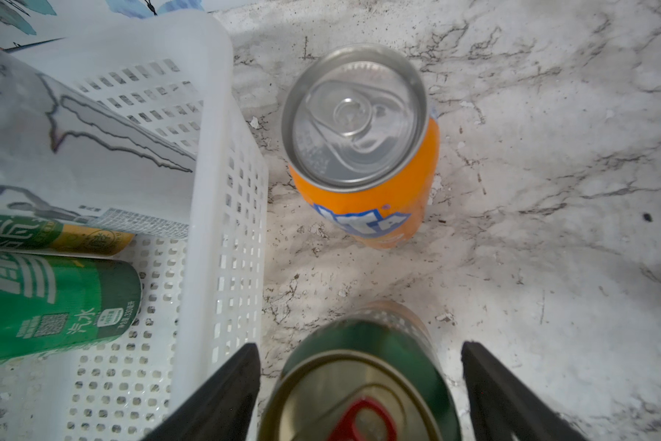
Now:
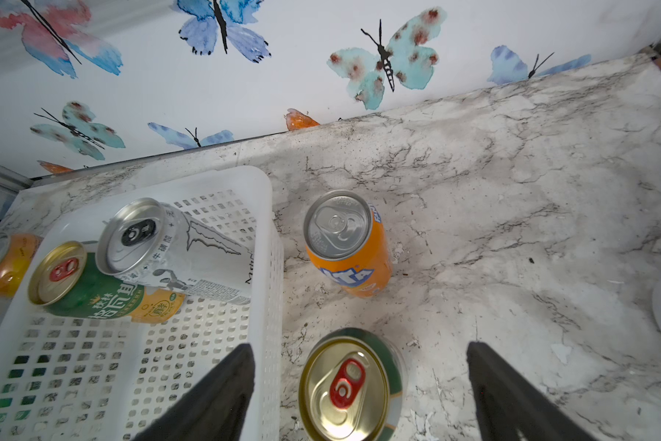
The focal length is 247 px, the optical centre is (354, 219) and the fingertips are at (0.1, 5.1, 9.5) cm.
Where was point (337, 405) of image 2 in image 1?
out of view
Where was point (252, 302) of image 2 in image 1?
[190, 243]
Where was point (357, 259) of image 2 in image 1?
[386, 194]
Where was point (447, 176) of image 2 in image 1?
[524, 75]
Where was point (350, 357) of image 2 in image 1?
[362, 398]
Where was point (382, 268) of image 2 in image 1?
[419, 211]
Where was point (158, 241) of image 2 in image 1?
out of view
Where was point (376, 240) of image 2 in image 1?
[427, 161]
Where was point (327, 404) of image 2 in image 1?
out of view
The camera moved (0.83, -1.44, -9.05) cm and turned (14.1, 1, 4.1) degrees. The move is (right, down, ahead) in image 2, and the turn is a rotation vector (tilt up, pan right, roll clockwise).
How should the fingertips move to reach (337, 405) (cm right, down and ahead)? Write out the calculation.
Match in image 1: out of view, so can't triangulate
Depth by eye: about 13.9 cm
Right of the camera: about -1.0 cm
Down from the camera: about 9.8 cm
From the fingertips = (right, down, depth) - fingertips = (-1.0, 9.8, 13.9) - (0.1, 5.1, 9.5) = (-1.1, 4.7, 4.4) cm
Between the fingers? no
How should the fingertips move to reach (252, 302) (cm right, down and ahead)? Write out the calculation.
Match in image 1: (190, 243)
Lens distortion: small
Corrected for the turn = (190, 243) rotated by (-14.1, -1, -4.1) degrees = (178, 321)
Parallax in x = 178 - 252 = -74 px
Pixels from centre = 178 - 354 = -176 px
Depth = (focal length * move right - pixels from centre * move ahead) / parallax = (247 * 0.83 - (-176) * (-9.05)) / (-74) = (205.01 - 1592.8) / (-74) = -1387.79 / (-74) = 18.8 cm
Right of the camera: about -7.8 cm
Down from the camera: about 6.0 cm
From the fingertips = (right, down, depth) - fingertips = (-7.8, 6.0, 18.8) - (0.1, 5.1, 9.5) = (-7.9, 0.9, 9.3) cm
Between the fingers? no
